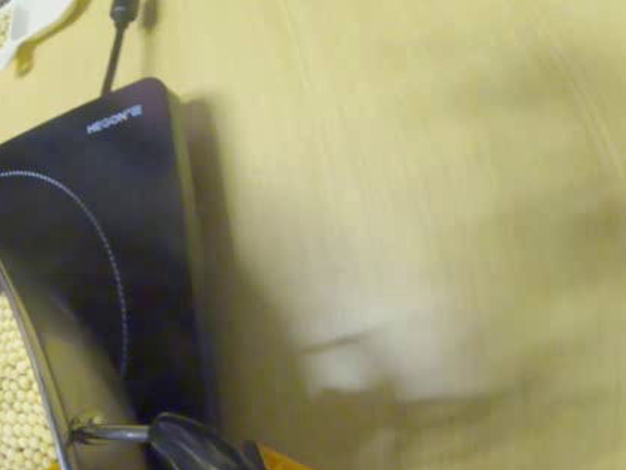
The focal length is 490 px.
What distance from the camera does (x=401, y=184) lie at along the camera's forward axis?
177 mm

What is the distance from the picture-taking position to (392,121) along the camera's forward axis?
183mm

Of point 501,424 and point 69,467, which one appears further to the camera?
point 501,424

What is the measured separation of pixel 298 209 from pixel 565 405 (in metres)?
0.131

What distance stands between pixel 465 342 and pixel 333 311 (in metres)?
0.051

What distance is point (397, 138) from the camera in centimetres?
18.2

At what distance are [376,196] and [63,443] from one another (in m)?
0.140

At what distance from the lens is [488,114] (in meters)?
0.173

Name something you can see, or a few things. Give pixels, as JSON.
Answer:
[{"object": "cooktop", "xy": [124, 205]}]

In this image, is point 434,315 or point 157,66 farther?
point 157,66

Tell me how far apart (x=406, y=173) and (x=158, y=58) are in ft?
0.480

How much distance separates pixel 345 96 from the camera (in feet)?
0.629

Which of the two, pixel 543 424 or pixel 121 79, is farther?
pixel 121 79

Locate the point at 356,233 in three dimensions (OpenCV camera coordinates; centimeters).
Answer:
(1.7, -0.1, 17.8)

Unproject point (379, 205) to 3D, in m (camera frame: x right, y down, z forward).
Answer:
(0.025, -0.013, 0.178)

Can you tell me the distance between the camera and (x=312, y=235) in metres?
0.183

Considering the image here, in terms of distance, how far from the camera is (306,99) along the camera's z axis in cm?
19.6

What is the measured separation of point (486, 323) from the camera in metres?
0.157
